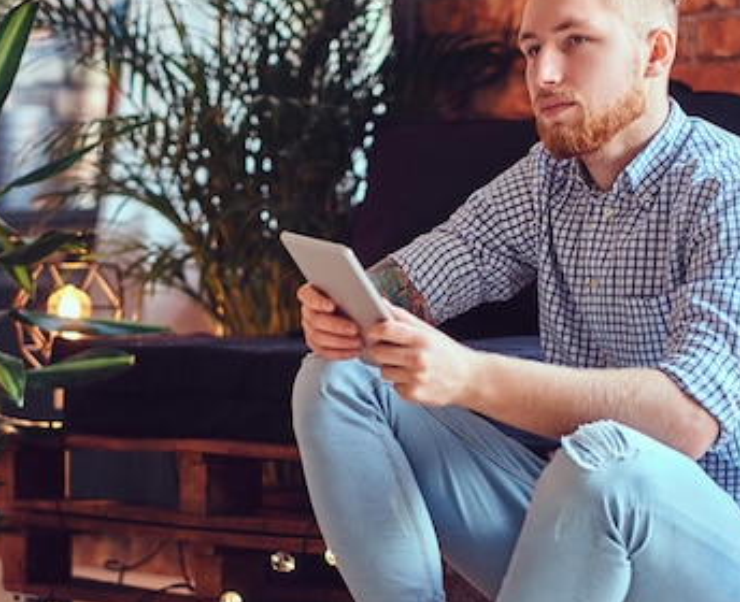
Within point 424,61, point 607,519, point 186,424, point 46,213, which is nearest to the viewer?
point 607,519

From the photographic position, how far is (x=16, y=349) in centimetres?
638

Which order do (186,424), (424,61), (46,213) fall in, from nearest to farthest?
(186,424)
(424,61)
(46,213)

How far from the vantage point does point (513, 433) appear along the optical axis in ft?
12.4

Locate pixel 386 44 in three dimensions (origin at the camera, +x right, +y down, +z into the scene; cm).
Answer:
(4, -56, 557)

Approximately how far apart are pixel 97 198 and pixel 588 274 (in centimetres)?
238

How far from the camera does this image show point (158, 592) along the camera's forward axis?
4.43 metres

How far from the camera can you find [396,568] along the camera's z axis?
3.22m

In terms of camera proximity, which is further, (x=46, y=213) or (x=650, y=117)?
(x=46, y=213)

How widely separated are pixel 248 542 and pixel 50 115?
8.26 ft

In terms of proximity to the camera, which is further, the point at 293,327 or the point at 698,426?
the point at 293,327

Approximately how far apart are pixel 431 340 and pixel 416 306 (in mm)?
548

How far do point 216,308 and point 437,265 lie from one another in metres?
1.68

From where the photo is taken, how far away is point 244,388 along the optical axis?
13.9 ft

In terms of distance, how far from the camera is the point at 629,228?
133 inches

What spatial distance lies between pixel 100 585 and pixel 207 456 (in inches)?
17.6

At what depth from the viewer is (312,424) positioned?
3.30m

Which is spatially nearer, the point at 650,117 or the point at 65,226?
the point at 650,117

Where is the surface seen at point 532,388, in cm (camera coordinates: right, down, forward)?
(20, 11, 309)

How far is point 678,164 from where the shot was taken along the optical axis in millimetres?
3355

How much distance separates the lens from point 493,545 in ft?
11.0

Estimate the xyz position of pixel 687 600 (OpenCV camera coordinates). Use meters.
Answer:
(0.39, 0.37, 3.15)

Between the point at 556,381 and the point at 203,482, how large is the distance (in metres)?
1.28
